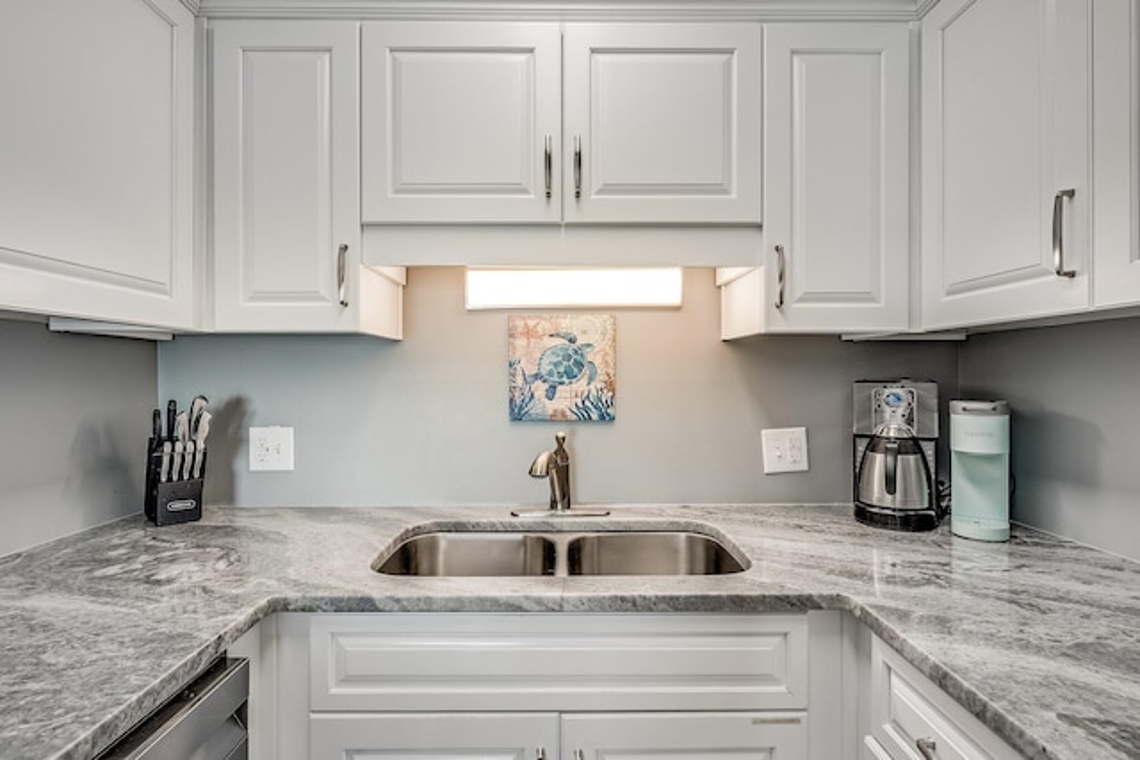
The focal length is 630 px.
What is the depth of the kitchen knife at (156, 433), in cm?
161.9
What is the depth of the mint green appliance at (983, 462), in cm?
143.7
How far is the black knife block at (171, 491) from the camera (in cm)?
160.6
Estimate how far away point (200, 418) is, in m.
1.661
